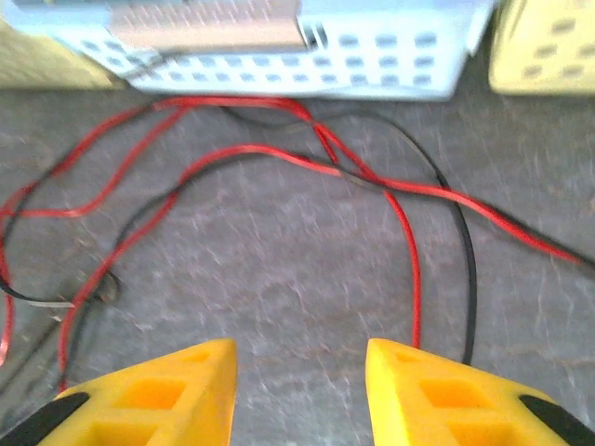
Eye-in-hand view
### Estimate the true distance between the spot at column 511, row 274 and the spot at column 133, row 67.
22.1 centimetres

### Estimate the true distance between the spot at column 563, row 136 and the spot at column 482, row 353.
10.9 centimetres

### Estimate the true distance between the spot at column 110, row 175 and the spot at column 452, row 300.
22.0 centimetres

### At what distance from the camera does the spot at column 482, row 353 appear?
16.5 centimetres

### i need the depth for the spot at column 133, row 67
19.9 centimetres

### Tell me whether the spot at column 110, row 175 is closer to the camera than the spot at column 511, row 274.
no

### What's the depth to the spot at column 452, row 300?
17.2 centimetres

